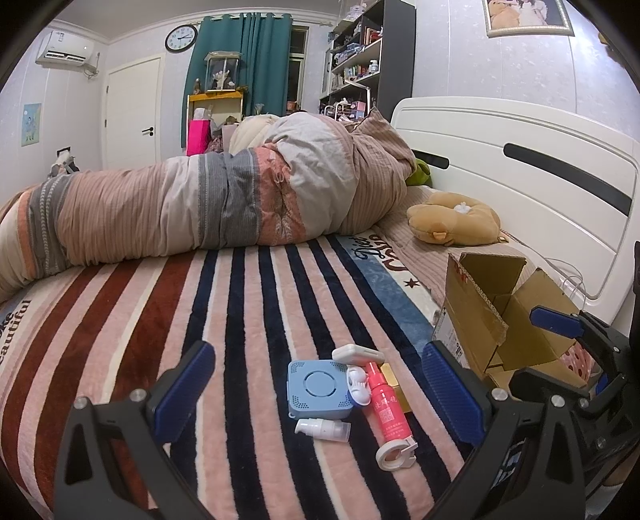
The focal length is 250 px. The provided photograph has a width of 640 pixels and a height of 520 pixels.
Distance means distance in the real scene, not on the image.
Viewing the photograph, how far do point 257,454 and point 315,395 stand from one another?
102 mm

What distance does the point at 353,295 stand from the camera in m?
0.50

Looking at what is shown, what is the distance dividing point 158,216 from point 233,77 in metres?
2.51

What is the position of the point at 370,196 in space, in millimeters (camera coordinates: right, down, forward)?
(140, -205, 645)

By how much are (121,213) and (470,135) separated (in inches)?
47.96

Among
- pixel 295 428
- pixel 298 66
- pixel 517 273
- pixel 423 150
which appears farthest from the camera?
pixel 298 66

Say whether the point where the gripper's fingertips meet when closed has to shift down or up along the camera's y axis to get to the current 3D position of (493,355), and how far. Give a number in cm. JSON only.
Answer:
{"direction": "down", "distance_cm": 5.0}

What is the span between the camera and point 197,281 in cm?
48.7

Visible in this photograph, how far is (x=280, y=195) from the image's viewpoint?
1.995ft

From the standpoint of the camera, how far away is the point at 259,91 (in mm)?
2164

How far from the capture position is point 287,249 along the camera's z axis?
2.138ft

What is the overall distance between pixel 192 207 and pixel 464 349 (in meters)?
0.58

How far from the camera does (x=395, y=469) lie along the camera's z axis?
0.20 m

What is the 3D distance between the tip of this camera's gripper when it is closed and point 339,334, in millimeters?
277

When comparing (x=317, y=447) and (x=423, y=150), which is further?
(x=423, y=150)

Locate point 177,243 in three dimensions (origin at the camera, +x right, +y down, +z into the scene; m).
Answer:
(-0.344, -0.067, 0.525)

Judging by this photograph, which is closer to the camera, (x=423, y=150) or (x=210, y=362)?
(x=210, y=362)

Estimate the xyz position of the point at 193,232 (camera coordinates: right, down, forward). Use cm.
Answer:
(-30.2, -9.1, 52.8)

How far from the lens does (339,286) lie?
0.52 metres

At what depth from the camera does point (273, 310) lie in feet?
1.43

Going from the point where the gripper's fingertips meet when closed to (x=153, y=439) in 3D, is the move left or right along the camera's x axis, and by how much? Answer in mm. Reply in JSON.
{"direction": "left", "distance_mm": 46}

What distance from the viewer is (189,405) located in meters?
0.08

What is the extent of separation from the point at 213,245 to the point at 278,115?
8.075ft

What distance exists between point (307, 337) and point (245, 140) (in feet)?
6.03

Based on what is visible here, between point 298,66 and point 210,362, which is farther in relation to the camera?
point 298,66

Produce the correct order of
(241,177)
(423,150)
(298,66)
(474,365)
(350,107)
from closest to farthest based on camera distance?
(474,365) → (241,177) → (423,150) → (350,107) → (298,66)

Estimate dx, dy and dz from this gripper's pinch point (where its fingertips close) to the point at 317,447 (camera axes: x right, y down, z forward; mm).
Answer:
(-2, 166, 97)
